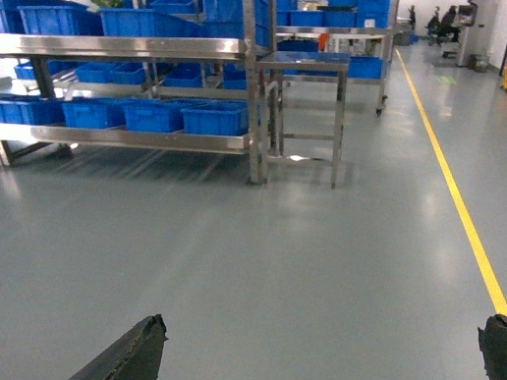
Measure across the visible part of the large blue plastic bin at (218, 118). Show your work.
Physical span ~ 39.6 cm
Edges: (184, 118), (248, 118)
Span in pixels = 248 - 184 = 64 px
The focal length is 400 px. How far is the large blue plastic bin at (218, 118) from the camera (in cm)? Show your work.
Depth = focal length * physical span / span in pixels = 400 * 39.6 / 64 = 247.5 cm
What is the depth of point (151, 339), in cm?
9.1
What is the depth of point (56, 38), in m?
2.276
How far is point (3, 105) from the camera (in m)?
2.581
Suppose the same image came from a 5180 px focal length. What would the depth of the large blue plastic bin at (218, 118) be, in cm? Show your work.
Depth = focal length * physical span / span in pixels = 5180 * 39.6 / 64 = 3205.1 cm
